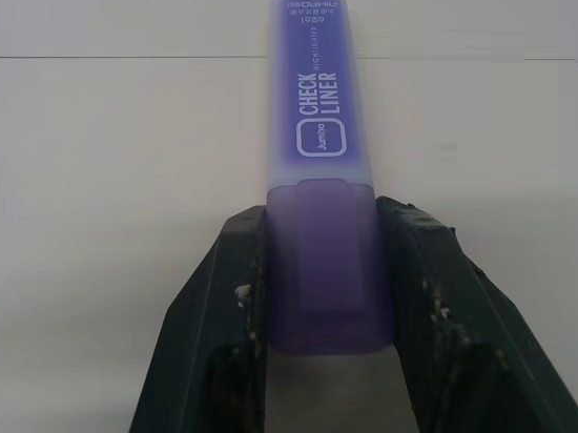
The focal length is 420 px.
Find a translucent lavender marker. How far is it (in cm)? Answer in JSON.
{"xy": [329, 306], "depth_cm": 7.7}
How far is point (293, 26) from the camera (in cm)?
12.1
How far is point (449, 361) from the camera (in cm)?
5.9
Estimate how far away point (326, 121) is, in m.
0.10
